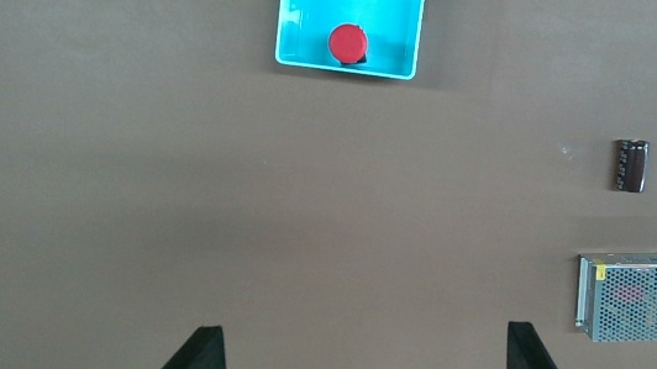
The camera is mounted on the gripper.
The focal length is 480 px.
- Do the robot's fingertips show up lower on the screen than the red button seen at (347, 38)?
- yes
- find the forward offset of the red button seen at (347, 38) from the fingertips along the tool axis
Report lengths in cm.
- 32.7 cm
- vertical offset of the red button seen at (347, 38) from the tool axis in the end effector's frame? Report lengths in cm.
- up by 15.0 cm
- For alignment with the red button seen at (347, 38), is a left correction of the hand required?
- yes
